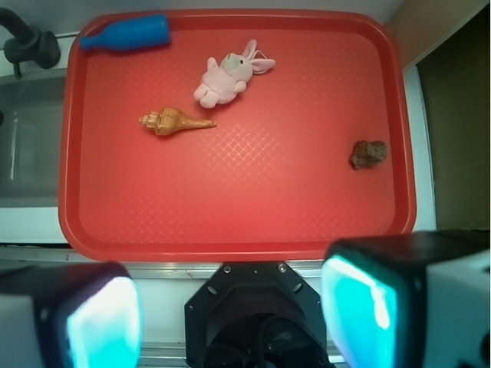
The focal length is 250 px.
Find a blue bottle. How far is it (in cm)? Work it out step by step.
Location: (126, 33)
Edge pixels: (122, 20), (126, 50)
Apparent size = √((126 − 122)² + (50 − 20)²) = 30 px
Physical size ≈ 3.4 cm
Distance = focal length × physical size / apparent size = 250 × 3.4 / 30 = 28.3 cm
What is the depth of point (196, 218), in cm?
29.0
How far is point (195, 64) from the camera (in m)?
0.308
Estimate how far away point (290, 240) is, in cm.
29.0
